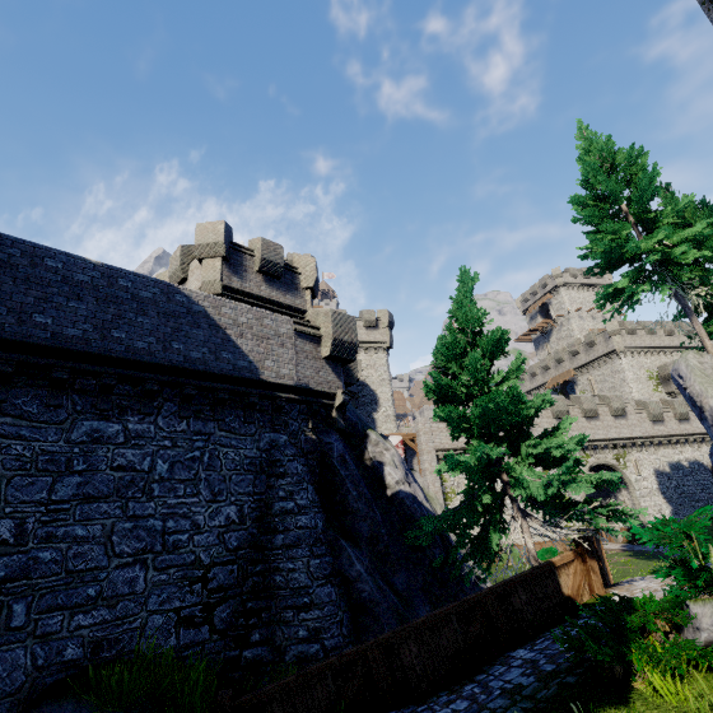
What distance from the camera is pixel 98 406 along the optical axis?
9.57 metres

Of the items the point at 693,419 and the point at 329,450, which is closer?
the point at 329,450

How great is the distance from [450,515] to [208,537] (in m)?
6.55

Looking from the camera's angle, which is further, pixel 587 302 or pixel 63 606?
pixel 587 302

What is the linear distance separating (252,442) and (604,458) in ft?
113

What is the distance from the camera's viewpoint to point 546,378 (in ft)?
206

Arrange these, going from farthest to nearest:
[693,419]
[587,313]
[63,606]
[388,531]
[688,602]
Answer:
[587,313]
[693,419]
[388,531]
[63,606]
[688,602]

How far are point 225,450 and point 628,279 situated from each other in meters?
17.5

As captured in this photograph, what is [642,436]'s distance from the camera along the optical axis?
37100 mm

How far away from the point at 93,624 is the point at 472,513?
945cm

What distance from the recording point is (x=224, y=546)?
1076cm

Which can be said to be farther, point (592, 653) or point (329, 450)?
point (329, 450)

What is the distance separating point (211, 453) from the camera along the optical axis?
11.3 m

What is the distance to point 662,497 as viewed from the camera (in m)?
35.9

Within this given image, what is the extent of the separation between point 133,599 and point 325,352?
8.99 metres

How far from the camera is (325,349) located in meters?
14.9

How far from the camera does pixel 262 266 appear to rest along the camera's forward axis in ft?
64.2

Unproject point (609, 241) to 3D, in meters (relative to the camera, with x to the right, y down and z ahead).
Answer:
(10.72, -4.92, 17.69)

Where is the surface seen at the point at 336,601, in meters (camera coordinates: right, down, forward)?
(-0.54, 6.49, 10.81)

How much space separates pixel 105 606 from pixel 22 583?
5.49 feet

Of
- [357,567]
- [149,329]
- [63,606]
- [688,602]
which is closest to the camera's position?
[688,602]

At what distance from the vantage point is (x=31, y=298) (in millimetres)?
9052

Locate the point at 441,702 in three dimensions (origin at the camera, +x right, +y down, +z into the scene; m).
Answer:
(1.57, 6.46, 7.71)
